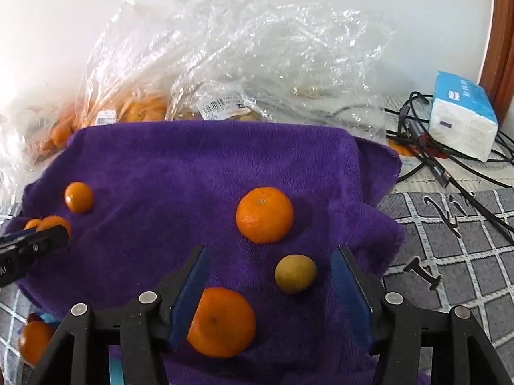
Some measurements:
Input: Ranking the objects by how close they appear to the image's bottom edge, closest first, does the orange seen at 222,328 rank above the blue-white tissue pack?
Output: Yes
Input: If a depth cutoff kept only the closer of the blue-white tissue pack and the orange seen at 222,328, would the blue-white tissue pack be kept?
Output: No
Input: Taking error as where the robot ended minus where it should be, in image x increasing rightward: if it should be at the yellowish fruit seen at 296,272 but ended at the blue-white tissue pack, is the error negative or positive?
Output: Positive
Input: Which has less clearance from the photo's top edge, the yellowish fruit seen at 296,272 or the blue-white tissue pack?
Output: The blue-white tissue pack
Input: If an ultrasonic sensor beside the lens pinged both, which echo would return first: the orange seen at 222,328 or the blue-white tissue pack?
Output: The orange
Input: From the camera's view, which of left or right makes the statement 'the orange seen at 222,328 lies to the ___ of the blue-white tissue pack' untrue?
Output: Right
